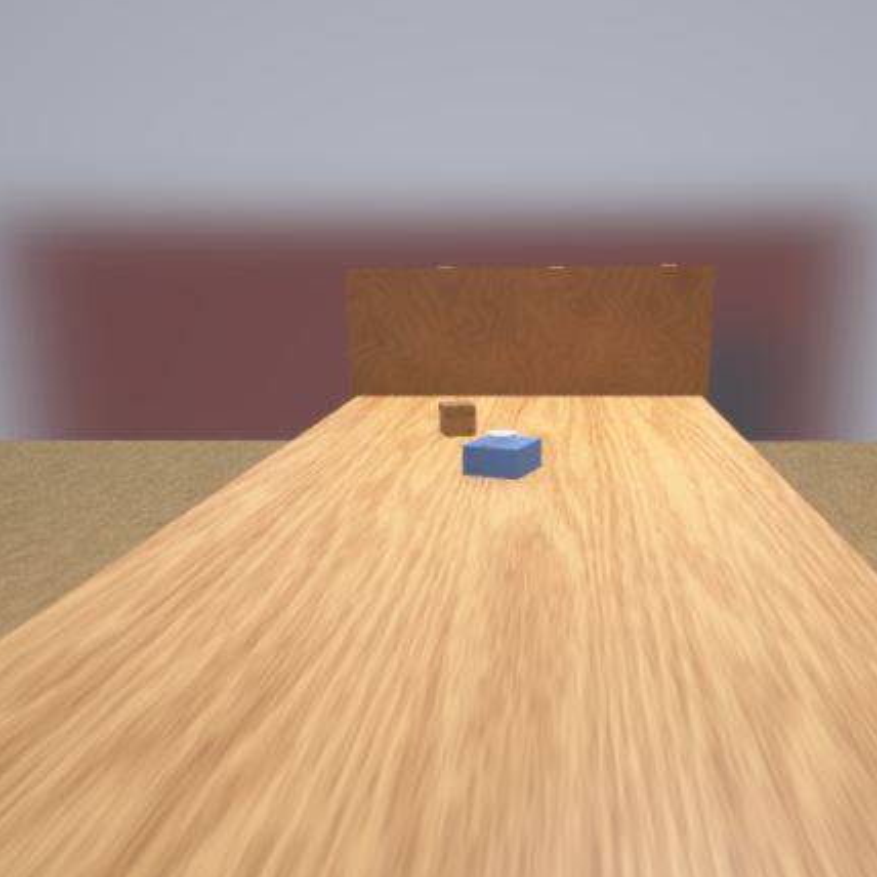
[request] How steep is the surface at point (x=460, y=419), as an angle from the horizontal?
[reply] 90 degrees
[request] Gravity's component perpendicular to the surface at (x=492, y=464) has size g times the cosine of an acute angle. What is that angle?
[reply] 90 degrees
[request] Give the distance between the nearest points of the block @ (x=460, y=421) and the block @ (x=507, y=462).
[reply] 14 cm
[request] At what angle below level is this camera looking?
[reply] 11 degrees
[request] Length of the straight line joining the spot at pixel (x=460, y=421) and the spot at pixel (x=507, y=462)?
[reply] 22 cm
